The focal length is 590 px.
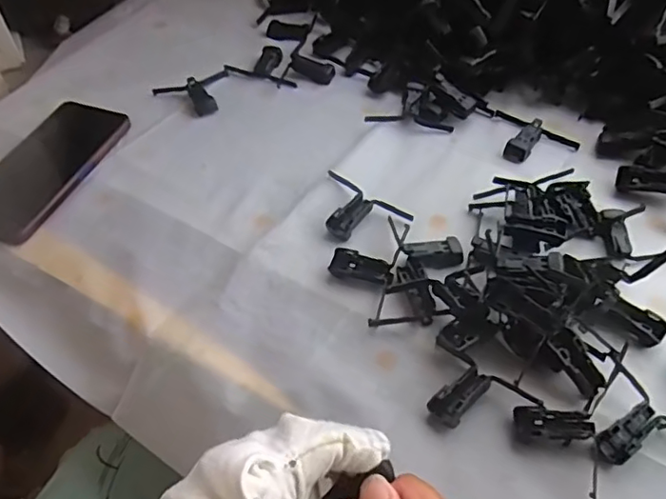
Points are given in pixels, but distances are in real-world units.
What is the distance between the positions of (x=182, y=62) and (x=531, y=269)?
431 millimetres

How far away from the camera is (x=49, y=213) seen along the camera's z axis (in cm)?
51.1

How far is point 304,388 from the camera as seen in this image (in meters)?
0.392

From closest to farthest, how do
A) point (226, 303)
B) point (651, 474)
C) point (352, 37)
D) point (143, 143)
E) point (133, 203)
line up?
point (651, 474) < point (226, 303) < point (133, 203) < point (143, 143) < point (352, 37)

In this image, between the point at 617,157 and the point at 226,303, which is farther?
the point at 617,157

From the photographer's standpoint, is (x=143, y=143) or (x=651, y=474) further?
(x=143, y=143)

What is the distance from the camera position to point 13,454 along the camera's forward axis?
0.894m

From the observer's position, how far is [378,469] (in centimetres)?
27.2

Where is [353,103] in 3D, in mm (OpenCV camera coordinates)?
(21, -145, 590)

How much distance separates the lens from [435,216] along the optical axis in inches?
19.32

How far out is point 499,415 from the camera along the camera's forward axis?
14.87 inches

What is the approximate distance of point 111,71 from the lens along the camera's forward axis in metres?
0.628

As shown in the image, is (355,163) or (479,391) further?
(355,163)

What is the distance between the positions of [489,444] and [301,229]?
0.218 m

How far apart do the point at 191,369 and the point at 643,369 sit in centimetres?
30.9

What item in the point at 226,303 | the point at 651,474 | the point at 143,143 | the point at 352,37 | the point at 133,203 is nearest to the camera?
the point at 651,474

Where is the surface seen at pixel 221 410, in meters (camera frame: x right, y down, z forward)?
(-0.073, 0.106, 0.387)

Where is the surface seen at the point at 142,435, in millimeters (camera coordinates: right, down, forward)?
(-130, 127, 405)

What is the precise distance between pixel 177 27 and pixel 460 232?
16.59 inches

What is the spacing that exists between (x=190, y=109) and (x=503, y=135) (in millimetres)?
306

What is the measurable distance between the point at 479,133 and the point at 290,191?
0.612 feet

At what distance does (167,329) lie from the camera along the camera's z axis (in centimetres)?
42.4

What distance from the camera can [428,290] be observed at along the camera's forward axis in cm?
42.5
